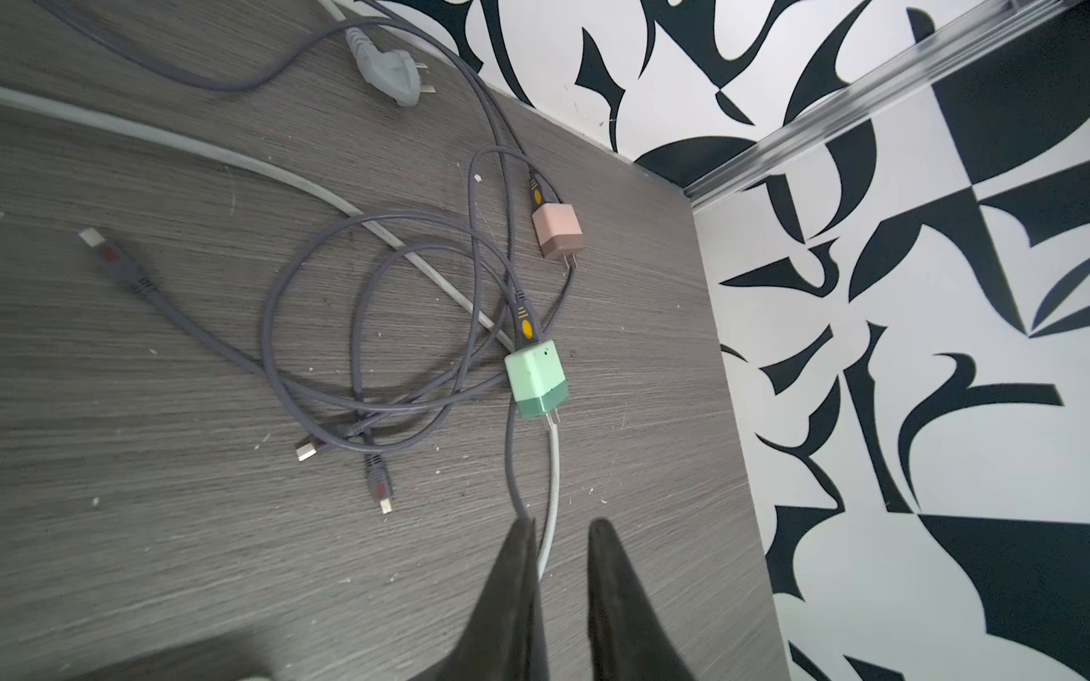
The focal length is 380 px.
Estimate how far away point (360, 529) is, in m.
0.222
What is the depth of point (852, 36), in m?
0.435
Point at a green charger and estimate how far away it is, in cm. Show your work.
Location: (535, 377)
Edges: (527, 347), (547, 413)
Apparent span = sqrt((547 - 527)**2 + (413 - 347)**2) = 69 px
Physical span ~ 4.8 cm
Depth = focal length * physical span / apparent span = 380 * 4.8 / 69 = 26.4 cm
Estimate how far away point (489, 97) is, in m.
0.386
